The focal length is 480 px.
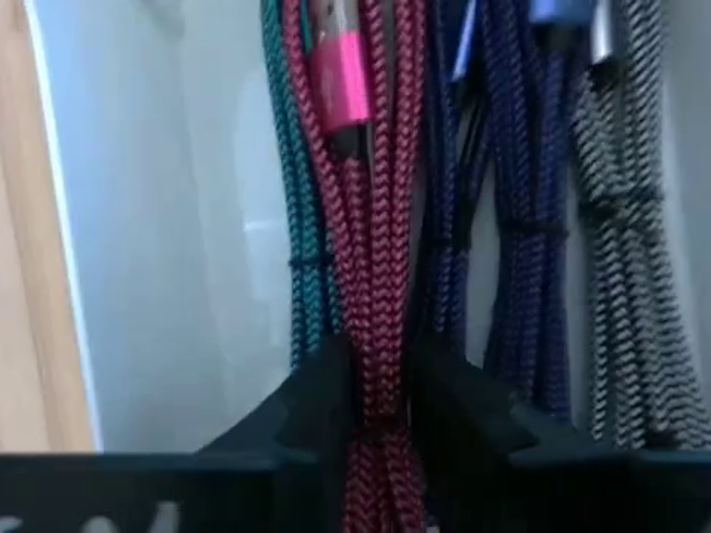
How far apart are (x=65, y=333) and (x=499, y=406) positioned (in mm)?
115

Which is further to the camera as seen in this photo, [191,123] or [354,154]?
[191,123]

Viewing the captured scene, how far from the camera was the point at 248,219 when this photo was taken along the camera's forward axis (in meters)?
0.13

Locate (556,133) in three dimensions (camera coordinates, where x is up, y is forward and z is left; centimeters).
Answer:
(3.0, 11.2, -4.6)

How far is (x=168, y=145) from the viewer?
0.394 feet

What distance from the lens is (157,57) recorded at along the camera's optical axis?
0.12m

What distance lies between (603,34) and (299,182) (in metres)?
0.07

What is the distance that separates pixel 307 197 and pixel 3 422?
0.349 feet

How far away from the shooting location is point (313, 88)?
0.341 feet

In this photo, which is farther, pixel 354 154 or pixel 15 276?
pixel 15 276

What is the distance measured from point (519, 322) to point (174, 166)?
0.09 m

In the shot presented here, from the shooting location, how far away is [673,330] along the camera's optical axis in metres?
0.11

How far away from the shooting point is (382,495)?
0.10 meters

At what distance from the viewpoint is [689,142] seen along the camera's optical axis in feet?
0.36

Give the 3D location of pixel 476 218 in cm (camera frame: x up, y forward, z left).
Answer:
(1.2, 12.1, -3.0)

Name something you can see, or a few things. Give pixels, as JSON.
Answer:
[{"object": "maroon USB-C cable", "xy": [376, 222]}]

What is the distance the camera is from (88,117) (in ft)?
0.28
